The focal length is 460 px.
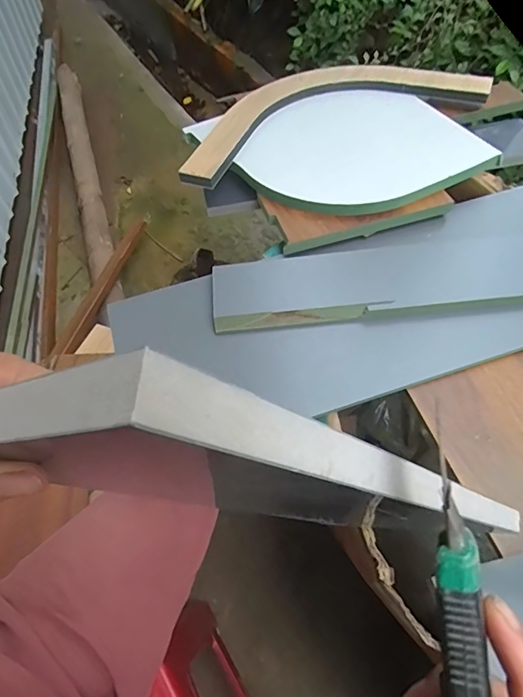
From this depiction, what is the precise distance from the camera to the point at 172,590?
48.0 centimetres

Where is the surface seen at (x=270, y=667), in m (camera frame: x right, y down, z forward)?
(0.016, 0.594, 0.848)

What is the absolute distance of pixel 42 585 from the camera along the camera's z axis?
1.345ft

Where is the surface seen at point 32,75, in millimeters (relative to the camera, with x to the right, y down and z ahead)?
(-862, -1027, 1719)

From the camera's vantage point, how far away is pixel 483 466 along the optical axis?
45.2cm

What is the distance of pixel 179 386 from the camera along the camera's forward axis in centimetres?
9.7

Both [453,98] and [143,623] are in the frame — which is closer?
[143,623]

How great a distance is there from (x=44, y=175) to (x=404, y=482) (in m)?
1.62

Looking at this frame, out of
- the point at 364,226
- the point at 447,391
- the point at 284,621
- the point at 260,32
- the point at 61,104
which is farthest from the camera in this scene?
the point at 260,32

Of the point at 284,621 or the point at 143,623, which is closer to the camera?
the point at 143,623

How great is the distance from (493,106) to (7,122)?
1.42m

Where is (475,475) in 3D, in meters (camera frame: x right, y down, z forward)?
(0.209, 0.124, 0.445)

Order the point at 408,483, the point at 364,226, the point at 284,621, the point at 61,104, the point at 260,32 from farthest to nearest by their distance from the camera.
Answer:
the point at 260,32 > the point at 61,104 > the point at 284,621 > the point at 364,226 > the point at 408,483

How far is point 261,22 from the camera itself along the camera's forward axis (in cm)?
195.3

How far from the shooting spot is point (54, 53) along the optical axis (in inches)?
76.87

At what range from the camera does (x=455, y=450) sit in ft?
1.52

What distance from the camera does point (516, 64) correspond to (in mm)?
1091

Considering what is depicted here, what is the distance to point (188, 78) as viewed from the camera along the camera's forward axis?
95.89 inches

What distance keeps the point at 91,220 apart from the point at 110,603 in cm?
114.8

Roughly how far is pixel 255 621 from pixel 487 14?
1.69 metres

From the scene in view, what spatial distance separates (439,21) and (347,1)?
27.4 cm

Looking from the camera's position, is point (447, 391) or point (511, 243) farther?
point (511, 243)

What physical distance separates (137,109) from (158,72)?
847mm
